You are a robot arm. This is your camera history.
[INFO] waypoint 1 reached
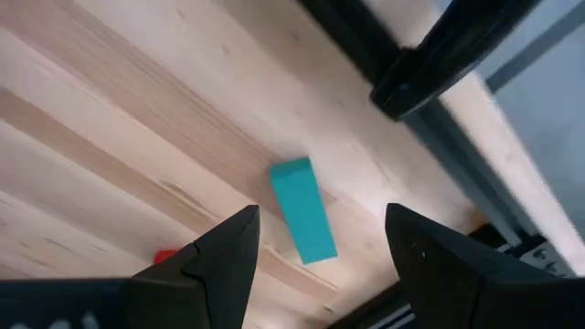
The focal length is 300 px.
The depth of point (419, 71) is 0.122 metres.
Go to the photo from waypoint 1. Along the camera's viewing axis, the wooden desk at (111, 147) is 0.158 metres out.
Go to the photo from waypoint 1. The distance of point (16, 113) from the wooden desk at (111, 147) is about 0.043 metres.
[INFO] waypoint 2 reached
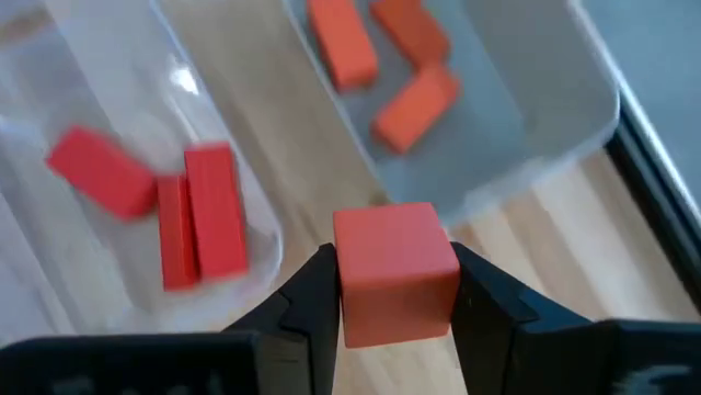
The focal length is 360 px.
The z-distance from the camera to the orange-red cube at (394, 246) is 0.093 metres.
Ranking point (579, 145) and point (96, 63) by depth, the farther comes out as point (96, 63).
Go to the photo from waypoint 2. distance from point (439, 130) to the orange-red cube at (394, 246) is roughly 0.193 metres
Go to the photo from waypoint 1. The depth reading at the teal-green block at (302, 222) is 0.178 metres.
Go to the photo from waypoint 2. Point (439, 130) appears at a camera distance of 0.267 metres.
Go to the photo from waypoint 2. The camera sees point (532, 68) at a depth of 0.237 metres.
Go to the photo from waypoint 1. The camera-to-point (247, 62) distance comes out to 0.143 metres.
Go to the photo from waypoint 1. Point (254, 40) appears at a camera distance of 0.138 metres.
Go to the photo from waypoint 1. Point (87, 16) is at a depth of 0.127 metres.
